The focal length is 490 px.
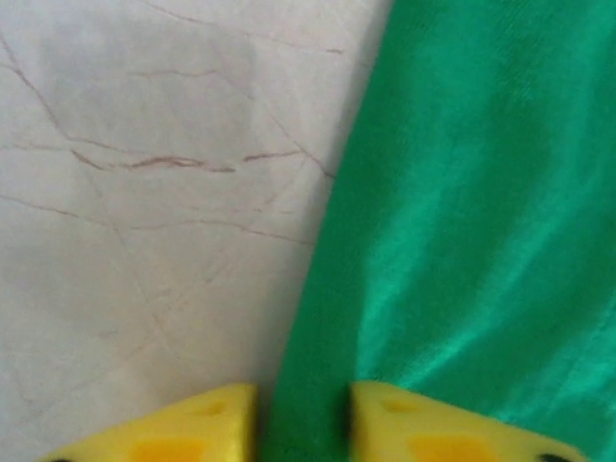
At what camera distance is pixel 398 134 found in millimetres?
84

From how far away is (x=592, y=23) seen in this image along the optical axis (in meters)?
0.089

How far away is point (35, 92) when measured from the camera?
0.069m

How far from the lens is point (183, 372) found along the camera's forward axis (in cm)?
8.6

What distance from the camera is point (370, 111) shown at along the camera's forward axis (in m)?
0.083

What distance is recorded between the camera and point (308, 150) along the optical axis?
0.270ft

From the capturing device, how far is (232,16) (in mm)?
74

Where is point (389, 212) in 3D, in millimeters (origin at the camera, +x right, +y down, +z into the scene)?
(14, -3, 86)

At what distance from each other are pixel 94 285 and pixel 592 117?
9.5 centimetres

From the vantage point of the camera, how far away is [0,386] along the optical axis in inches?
3.06

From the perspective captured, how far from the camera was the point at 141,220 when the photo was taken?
0.077 m

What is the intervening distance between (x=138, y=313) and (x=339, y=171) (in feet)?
0.135

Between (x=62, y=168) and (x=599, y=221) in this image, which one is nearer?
(x=62, y=168)

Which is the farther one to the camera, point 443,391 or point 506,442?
point 443,391

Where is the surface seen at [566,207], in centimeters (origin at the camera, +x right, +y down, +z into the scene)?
(5.1, -0.5, 9.7)

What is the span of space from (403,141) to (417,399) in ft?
0.141

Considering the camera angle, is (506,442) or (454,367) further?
(454,367)

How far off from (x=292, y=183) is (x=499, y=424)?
0.048 meters

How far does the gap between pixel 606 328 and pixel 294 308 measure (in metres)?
0.070

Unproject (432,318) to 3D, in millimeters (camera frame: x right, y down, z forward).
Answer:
(23, 16, 94)
